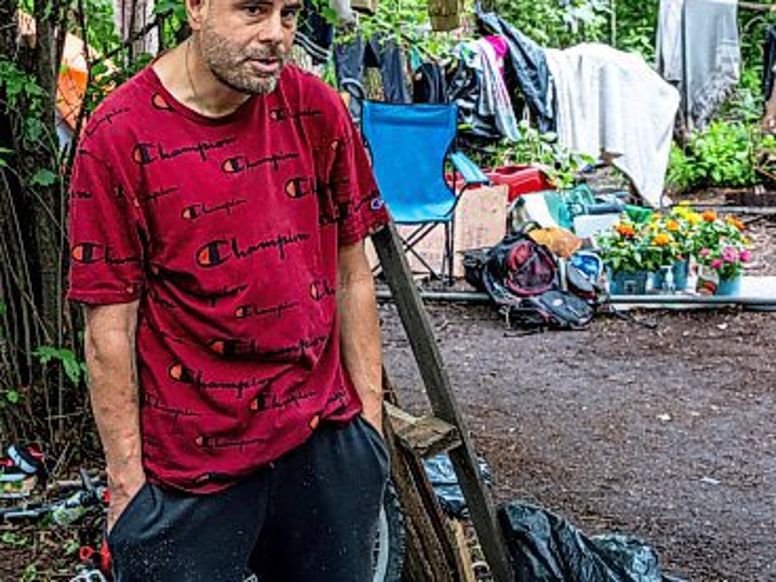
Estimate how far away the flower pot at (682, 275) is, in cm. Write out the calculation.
Edges: (683, 258), (683, 292)
Actual span ≈ 23.4 cm
Apparent span = 292 - 258 = 34 px
Focal length ≈ 1100 px
Depth = focal length · actual span / apparent span = 1100 · 23.4 / 34 = 757.1 cm
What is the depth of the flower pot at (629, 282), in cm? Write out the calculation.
Edges: (609, 282), (648, 283)
Actual span ≈ 26.7 cm
Apparent span = √((648 - 609)² + (283 - 282)²) = 39 px
Depth = focal length · actual span / apparent span = 1100 · 26.7 / 39 = 753.1 cm
